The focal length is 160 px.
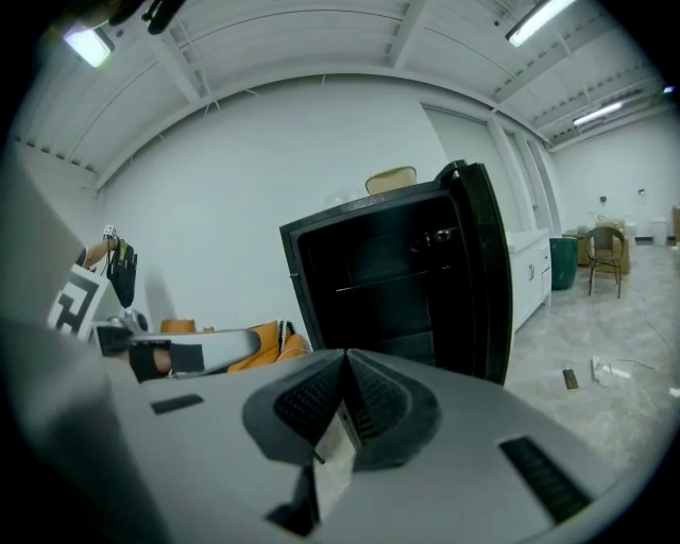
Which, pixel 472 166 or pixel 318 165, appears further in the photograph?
pixel 318 165

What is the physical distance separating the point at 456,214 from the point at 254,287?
1108 mm

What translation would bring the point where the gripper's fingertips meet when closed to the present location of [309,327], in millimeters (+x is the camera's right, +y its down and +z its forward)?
(-69, 70, 219)

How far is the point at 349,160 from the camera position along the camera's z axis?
3.340 ft

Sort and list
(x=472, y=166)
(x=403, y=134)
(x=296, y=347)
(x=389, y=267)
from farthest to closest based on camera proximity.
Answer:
(x=403, y=134)
(x=296, y=347)
(x=389, y=267)
(x=472, y=166)

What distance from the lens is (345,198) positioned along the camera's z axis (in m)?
0.829

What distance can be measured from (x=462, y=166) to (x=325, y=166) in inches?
40.84

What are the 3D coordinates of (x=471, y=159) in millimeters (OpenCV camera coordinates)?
(1503, -1320, 1385)

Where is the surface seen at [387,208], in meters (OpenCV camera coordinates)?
(0.074, -0.109, 0.269)

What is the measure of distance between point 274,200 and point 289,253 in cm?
86.9

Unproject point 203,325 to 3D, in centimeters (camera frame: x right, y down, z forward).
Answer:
(-108.2, 42.4, 94.8)

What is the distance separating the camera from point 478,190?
7.42 inches

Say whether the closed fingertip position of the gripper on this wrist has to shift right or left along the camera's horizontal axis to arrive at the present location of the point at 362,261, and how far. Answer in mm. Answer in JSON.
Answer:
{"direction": "right", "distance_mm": 70}

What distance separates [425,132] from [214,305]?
2279 mm

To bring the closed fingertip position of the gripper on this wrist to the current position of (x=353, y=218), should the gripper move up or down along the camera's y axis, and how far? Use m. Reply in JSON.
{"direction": "up", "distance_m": 0.148}

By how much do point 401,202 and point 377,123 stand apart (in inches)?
53.53

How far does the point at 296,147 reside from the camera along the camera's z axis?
3.214 feet

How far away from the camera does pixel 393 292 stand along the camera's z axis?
0.567m

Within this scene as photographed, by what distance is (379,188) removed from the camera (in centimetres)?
28.7

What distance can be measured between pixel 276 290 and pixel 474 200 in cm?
105.4

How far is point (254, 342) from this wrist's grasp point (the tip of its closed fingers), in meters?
0.066

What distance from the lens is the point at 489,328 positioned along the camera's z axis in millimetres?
217

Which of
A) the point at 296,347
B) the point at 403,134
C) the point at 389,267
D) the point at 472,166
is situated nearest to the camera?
the point at 472,166

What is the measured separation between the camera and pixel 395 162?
1056mm

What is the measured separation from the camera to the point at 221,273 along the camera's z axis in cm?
95.5

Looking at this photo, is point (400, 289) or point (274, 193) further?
point (274, 193)
